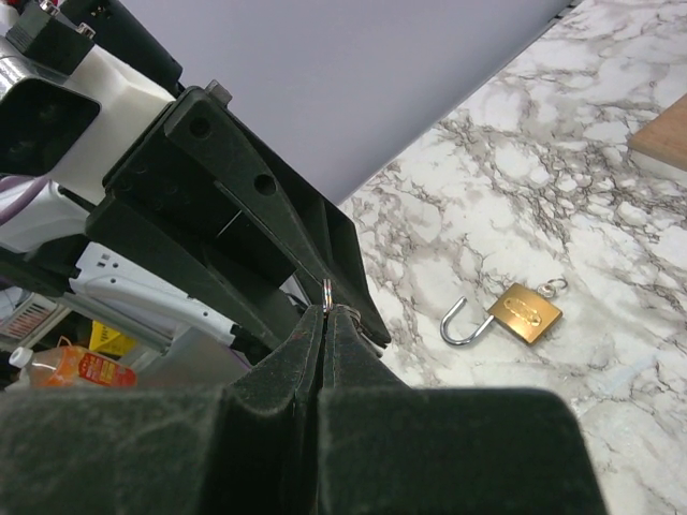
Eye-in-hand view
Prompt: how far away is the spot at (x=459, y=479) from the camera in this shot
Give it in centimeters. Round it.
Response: 3

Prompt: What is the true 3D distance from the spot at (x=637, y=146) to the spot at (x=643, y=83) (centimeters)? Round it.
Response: 13

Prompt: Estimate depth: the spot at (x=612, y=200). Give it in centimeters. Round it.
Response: 51

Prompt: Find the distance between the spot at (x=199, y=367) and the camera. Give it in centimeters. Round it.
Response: 74

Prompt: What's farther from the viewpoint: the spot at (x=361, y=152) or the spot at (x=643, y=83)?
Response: spot at (x=361, y=152)

